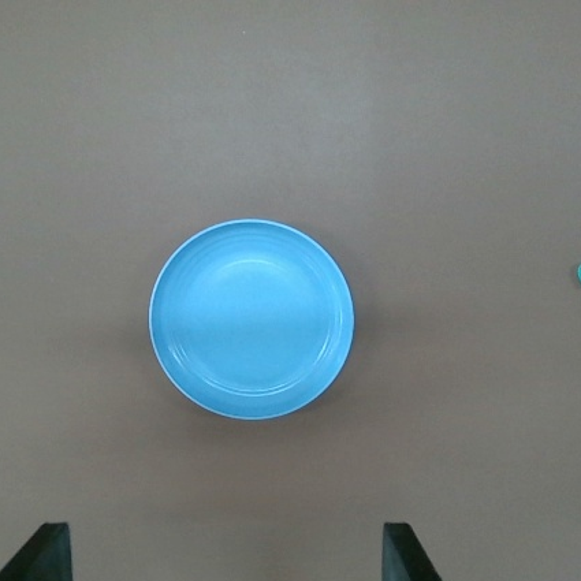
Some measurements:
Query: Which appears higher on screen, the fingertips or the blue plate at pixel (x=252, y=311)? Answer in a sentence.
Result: The blue plate at pixel (x=252, y=311) is higher in the 2D image.
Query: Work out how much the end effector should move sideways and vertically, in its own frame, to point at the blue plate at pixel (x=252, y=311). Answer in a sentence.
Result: To line the gripper up with the blue plate at pixel (x=252, y=311) in its own frame, it should move 1 millimeter right and 53 millimeters up.
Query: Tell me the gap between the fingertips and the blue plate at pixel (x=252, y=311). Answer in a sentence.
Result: The blue plate at pixel (x=252, y=311) lies roughly 369 millimeters from the fingertips.
